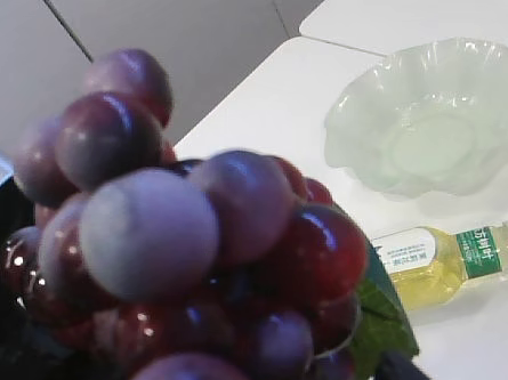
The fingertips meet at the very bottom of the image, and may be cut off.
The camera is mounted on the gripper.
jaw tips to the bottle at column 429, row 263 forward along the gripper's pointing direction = 32.9 centimeters.
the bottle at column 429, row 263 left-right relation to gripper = Right.
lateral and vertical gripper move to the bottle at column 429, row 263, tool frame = 15.7 centimeters right, 13.3 centimeters down.
